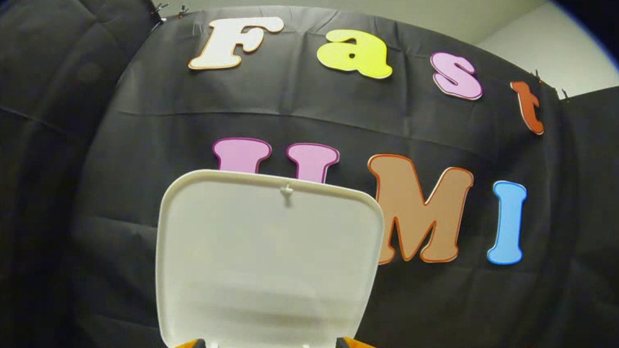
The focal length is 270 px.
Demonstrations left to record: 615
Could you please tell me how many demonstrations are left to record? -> 615 demonstrations
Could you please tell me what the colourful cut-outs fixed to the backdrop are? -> Letters
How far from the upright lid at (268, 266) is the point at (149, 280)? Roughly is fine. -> My estimate is 57 cm.
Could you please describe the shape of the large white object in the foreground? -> It is roughly square with rounded corners.
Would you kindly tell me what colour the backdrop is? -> Black
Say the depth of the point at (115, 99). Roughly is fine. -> 61 cm from the camera.
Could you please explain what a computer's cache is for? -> A cache keeps frequently used data close at hand so it can be accessed more quickly.
